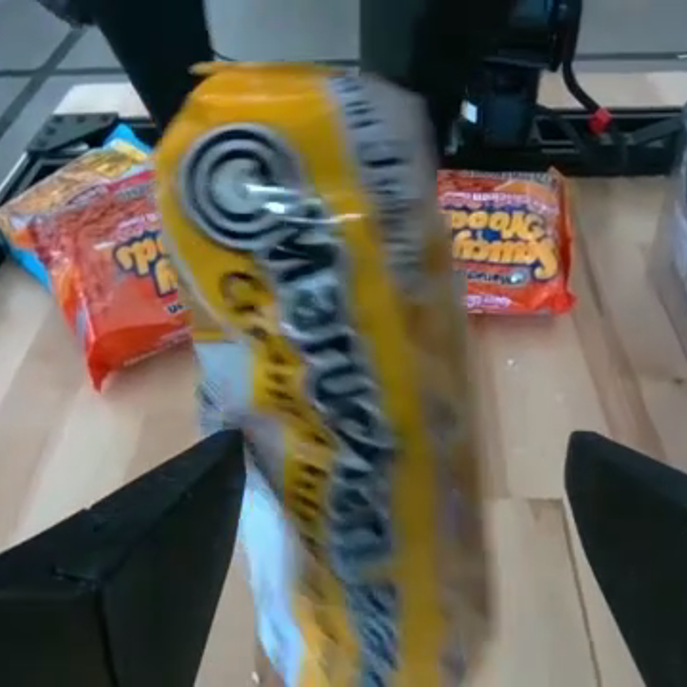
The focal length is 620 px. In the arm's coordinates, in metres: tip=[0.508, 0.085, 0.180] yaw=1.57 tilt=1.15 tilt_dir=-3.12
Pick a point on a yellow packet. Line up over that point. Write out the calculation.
Yellow packet: pixel (315, 363)
Where the gripper would land: (407, 456)
Gap right in the image ~ -0.013 m
Gap up in the image ~ -0.004 m
Image right, in the arm's axes = (cos(yaw), sin(yaw)) = (cos(1.57), sin(1.57)) = (0.001, 1.000)
Image up, in the arm's axes = (-sin(yaw), cos(yaw)) = (-1.000, 0.001)
Move = gap right * image right + gap up * image up = -0.013 * (0.001, 1.000) + (-0.004) * (-1.000, 0.001) = (0.004, -0.013) m
Target = tip + move = (0.508, 0.085) + (0.004, -0.013) = (0.512, 0.072) m
Length of the move = sqrt(0.004**2 + (-0.013)**2) = 0.014 m
Lined up before moving (within 0.02 m)? 0.014 < 0.02, so yes
